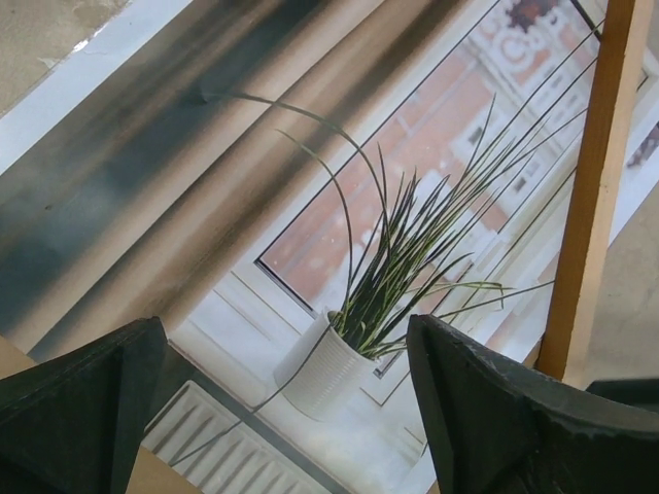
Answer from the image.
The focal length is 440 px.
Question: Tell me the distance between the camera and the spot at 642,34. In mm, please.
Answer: The depth is 292 millimeters.

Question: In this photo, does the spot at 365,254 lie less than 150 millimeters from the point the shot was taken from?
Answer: No.

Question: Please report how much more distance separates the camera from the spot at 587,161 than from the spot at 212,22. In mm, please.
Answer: Approximately 66 millimeters.

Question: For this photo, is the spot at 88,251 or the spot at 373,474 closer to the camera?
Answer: Pretty sure it's the spot at 88,251.

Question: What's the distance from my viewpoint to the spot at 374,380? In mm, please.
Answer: It's 254 millimeters away.

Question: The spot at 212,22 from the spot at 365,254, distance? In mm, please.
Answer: ~146 millimeters

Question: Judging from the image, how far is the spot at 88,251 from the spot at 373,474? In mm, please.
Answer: Roughly 197 millimeters.

